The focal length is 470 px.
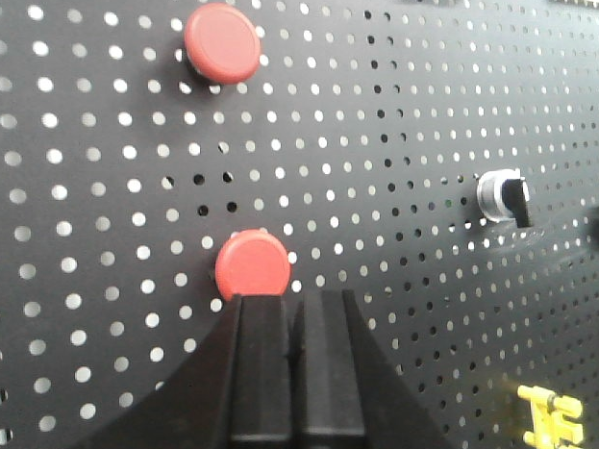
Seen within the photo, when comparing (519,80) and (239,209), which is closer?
(239,209)

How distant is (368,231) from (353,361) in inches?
8.03

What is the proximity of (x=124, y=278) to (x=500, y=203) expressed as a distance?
0.810ft

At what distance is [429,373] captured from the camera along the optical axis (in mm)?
312

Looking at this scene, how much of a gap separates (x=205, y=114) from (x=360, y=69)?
0.108 meters

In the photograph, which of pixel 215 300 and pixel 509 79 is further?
pixel 509 79

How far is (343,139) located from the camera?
284mm

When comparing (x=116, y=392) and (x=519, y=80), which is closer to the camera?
(x=116, y=392)

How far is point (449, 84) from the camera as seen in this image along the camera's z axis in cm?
33.0

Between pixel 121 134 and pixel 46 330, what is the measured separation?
0.090 metres

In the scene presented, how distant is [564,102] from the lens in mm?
403

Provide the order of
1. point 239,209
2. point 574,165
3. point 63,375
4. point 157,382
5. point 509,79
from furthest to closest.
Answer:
point 574,165 → point 509,79 → point 239,209 → point 157,382 → point 63,375

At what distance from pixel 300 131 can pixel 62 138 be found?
0.121 metres

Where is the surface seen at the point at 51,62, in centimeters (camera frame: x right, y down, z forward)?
(-10.7, -7.0, 20.3)

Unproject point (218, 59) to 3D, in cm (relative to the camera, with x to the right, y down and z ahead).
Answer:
(-3.7, -7.6, 21.6)

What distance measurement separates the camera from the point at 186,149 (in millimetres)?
232

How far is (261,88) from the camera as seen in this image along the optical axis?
255mm

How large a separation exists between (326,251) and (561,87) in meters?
0.276

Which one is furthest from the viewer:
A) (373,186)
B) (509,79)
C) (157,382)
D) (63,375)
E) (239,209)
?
(509,79)

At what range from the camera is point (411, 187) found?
31.1 cm

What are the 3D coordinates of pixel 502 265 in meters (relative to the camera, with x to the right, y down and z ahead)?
(0.148, 0.030, 0.354)

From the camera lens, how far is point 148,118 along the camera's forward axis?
0.732 feet

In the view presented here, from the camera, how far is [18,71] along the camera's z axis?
0.197 meters
